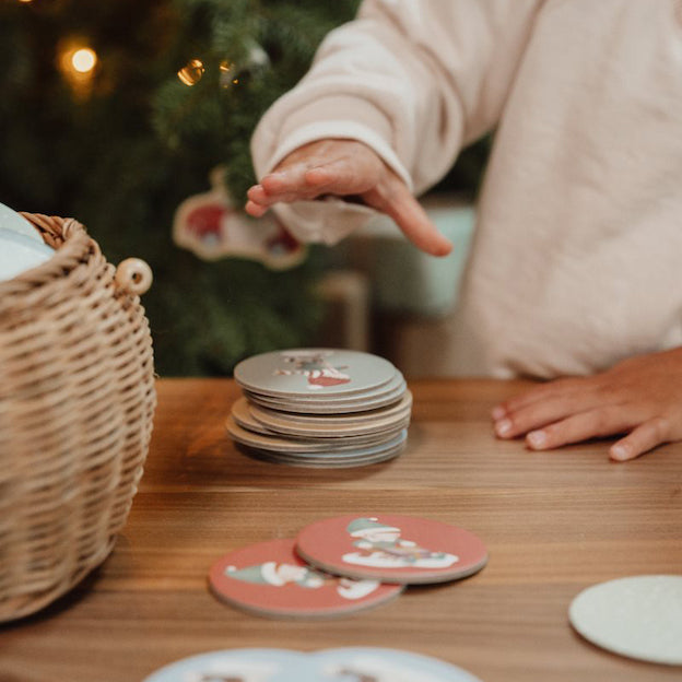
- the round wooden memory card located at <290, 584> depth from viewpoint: 0.470 meters
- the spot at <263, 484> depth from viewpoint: 0.549 meters
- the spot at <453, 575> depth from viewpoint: 0.472 meters
